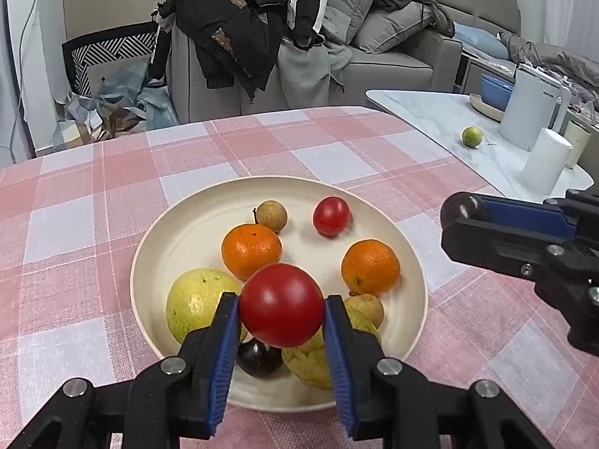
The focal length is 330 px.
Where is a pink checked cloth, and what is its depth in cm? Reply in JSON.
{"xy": [49, 225], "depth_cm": 25.1}
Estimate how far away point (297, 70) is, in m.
1.065
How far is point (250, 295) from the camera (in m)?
0.111
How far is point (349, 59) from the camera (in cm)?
117.0
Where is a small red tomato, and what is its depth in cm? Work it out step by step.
Pixel: (332, 215)
Edge pixels: (315, 228), (348, 205)
Size in the image = √((348 - 315)² + (228 - 205)²) = 40 px
Real size ≈ 3.2 cm
Depth = focal length · real size / size in the image = 330 · 3.2 / 40 = 26.4 cm
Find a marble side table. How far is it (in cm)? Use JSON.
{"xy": [441, 123], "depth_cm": 74.4}
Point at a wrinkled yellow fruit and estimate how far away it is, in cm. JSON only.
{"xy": [312, 359], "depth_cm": 14.7}
